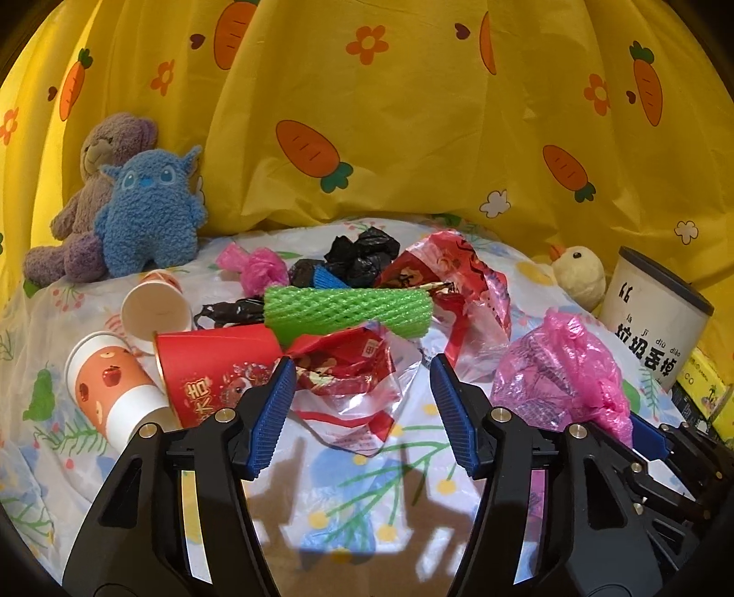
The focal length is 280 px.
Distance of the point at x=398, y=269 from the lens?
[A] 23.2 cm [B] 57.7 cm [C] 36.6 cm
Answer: A
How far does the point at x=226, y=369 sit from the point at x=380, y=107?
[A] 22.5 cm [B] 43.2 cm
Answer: B
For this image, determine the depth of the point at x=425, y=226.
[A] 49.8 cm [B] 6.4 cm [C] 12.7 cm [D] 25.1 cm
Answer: A
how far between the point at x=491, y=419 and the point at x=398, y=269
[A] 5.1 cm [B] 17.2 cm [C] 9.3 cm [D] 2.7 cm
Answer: B
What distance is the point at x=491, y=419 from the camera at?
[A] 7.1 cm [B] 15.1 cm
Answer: A
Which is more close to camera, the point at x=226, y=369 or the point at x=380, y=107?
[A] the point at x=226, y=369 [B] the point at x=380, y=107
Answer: A
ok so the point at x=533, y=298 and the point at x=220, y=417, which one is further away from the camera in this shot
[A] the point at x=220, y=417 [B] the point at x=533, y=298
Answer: B
